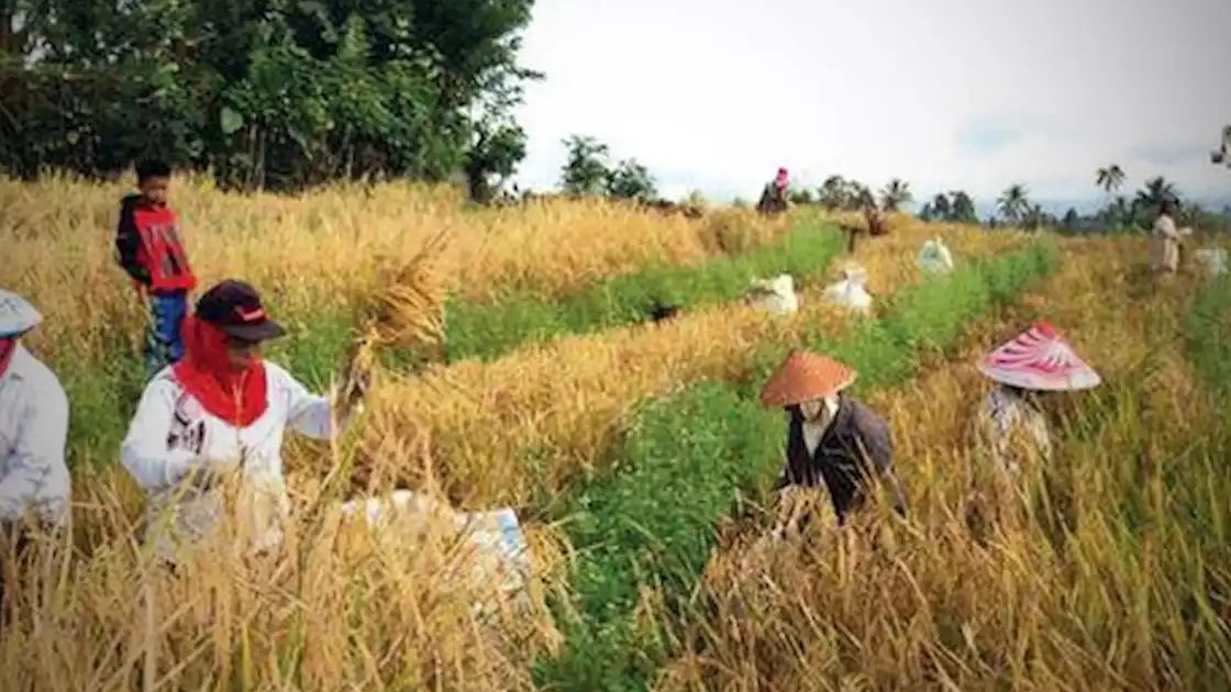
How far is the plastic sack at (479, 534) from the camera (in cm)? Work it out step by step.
Opposite edges: (351, 499), (526, 586)
Real span ≈ 38.0 cm
Apparent span = √((526 − 351)² + (586 − 499)²) = 195 px
Focal length ≈ 1100 px
Depth = focal length × real span ÷ apparent span = 1100 × 38.0 ÷ 195 = 214.4 cm
